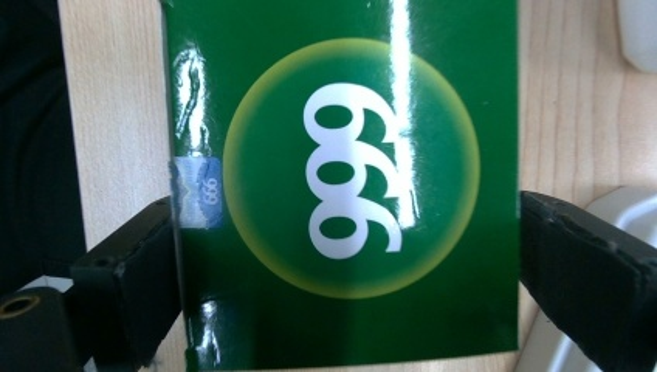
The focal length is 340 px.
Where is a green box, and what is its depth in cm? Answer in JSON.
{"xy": [343, 98], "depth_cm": 6.9}
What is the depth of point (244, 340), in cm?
7.2
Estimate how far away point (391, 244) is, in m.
0.071
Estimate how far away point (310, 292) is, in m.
0.072
